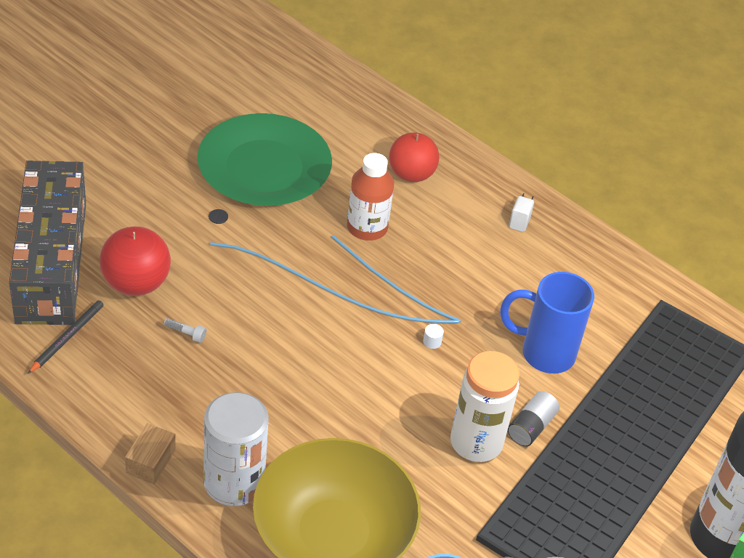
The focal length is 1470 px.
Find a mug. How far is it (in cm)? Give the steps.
Pixel: (552, 325)
Opposite edges: (528, 363), (557, 272)
Apparent size = √((557 − 528)² + (363 − 272)²) = 96 px
Physical size ≈ 11.8 cm
Distance = focal length × physical size / apparent size = 1470 × 11.8 / 96 = 180.7 cm
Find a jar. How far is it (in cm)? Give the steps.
Pixel: (484, 406)
Opposite edges: (459, 399), (511, 413)
Apparent size = √((511 − 459)² + (413 − 399)²) = 54 px
Physical size ≈ 5.9 cm
Distance = focal length × physical size / apparent size = 1470 × 5.9 / 54 = 160.6 cm
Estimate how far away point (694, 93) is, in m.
3.09
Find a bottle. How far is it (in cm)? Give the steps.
Pixel: (370, 199)
Opposite edges: (350, 194), (391, 199)
Apparent size = √((391 − 350)² + (199 − 194)²) = 41 px
Physical size ≈ 5.1 cm
Distance = focal length × physical size / apparent size = 1470 × 5.1 / 41 = 182.9 cm
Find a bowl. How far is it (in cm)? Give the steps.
Pixel: (336, 502)
Opposite edges: (253, 498), (418, 498)
Apparent size = 418 − 253 = 165 px
Physical size ≈ 17.4 cm
Distance = focal length × physical size / apparent size = 1470 × 17.4 / 165 = 155.0 cm
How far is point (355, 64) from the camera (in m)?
2.10
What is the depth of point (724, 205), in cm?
286.2
